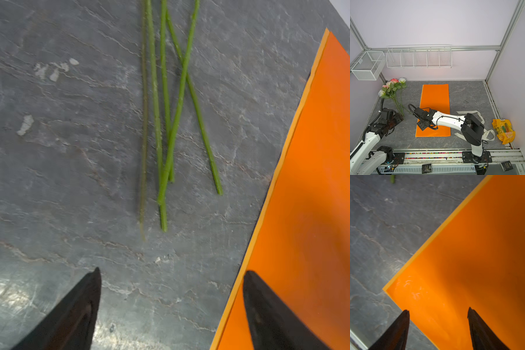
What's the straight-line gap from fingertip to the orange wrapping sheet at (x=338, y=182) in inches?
13.9
